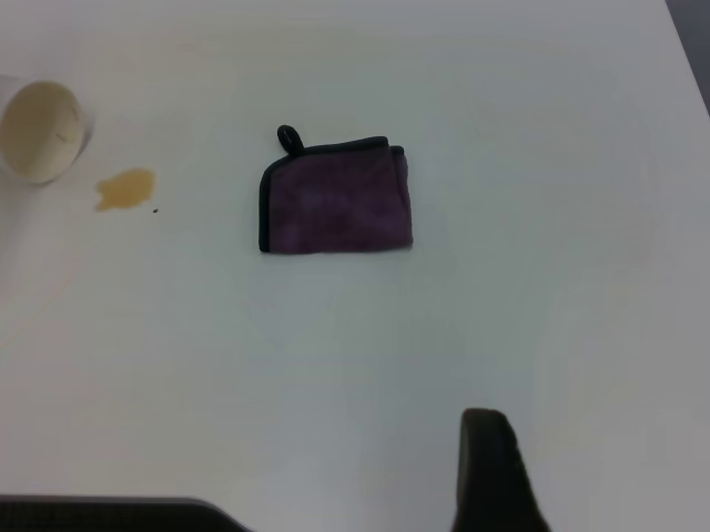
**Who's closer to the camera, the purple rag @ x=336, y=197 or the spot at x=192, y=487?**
The spot at x=192, y=487

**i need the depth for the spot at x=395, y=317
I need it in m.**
Around 0.526 m

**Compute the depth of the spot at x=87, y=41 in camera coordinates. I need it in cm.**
Around 70.1 cm

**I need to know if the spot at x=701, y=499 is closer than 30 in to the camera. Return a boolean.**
True

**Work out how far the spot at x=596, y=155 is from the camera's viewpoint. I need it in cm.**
Around 61.6 cm

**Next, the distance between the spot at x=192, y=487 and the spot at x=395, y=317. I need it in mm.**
Around 192 mm

